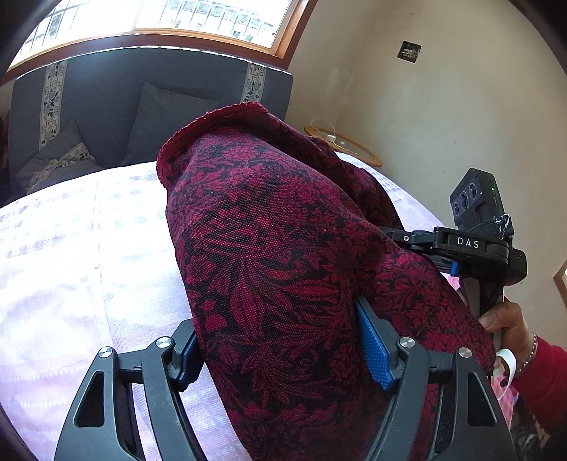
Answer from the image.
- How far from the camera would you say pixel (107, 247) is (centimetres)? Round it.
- 15 cm from the camera.
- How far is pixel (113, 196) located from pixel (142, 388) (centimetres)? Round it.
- I get 21 cm.
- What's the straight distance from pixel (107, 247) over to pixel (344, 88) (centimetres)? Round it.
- It comes to 196 cm.
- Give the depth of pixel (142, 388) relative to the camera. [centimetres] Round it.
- Estimated at 9 cm.
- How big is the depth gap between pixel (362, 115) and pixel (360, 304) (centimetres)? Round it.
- By about 139 cm.
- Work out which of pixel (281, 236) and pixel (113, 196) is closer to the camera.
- Closer: pixel (281, 236)
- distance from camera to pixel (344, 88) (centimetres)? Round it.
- The camera is 147 cm from pixel (344, 88).
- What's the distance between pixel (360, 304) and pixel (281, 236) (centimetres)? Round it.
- Close to 5 cm.
